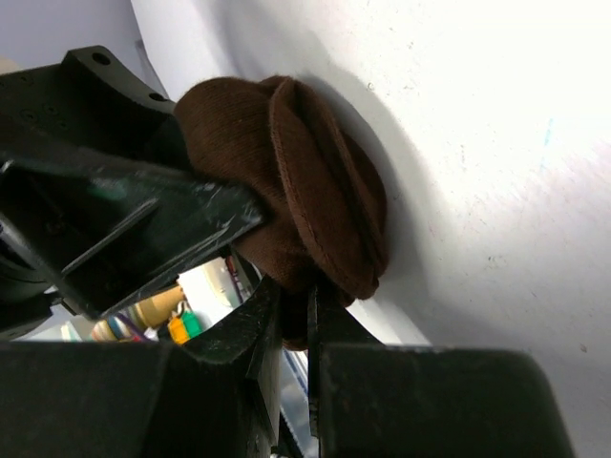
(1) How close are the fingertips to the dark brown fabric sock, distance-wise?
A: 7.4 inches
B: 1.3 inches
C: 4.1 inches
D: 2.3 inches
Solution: D
